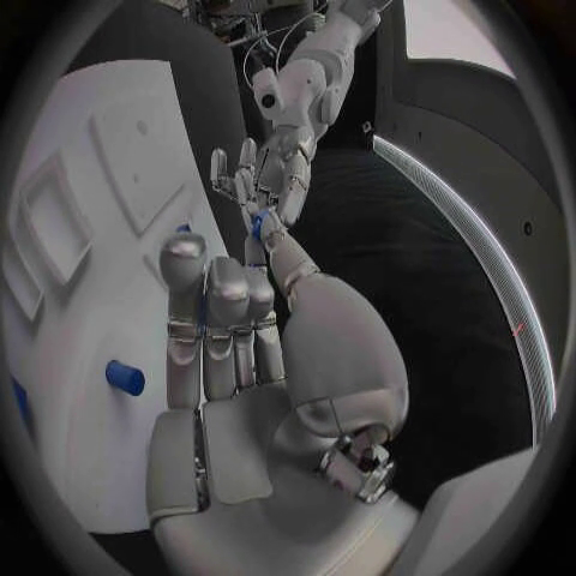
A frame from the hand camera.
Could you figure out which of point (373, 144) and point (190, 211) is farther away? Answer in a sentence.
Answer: That would be point (373, 144).
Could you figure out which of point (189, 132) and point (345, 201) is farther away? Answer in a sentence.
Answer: That would be point (345, 201).
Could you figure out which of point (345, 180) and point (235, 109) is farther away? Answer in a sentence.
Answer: That would be point (345, 180).
